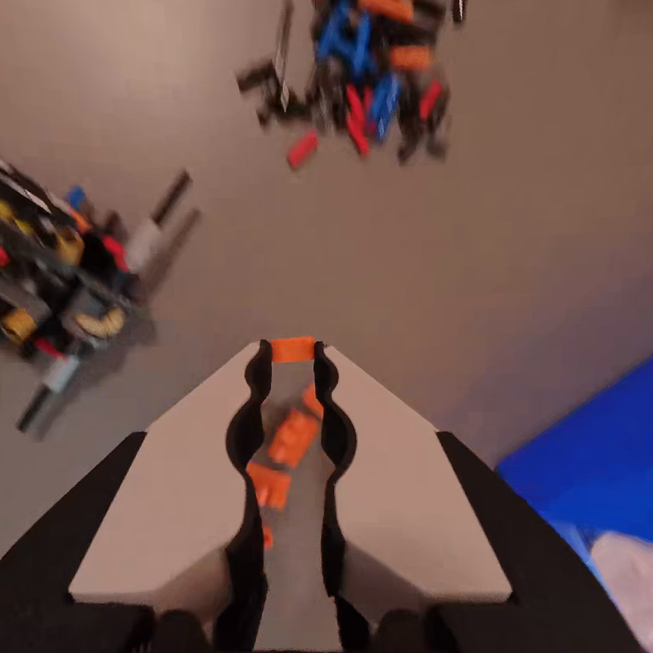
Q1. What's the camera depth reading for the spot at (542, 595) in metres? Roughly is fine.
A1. 0.06

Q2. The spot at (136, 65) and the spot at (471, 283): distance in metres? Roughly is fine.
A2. 0.17

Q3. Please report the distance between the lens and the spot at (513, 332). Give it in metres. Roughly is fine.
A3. 0.22

